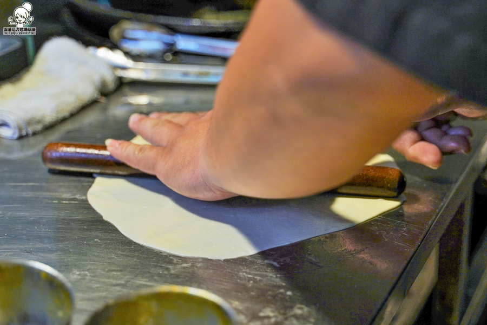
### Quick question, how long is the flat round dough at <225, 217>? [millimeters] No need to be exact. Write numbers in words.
Two hundred sixty-two millimetres

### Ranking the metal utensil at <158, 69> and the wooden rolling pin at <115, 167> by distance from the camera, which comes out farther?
The metal utensil

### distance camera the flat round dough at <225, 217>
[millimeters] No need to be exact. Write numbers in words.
Four hundred ninety-four millimetres

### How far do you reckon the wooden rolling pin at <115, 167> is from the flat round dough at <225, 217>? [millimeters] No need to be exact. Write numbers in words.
One hundred twenty-two millimetres

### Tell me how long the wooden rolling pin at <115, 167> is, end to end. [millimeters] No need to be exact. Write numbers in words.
Three hundred thirty-nine millimetres

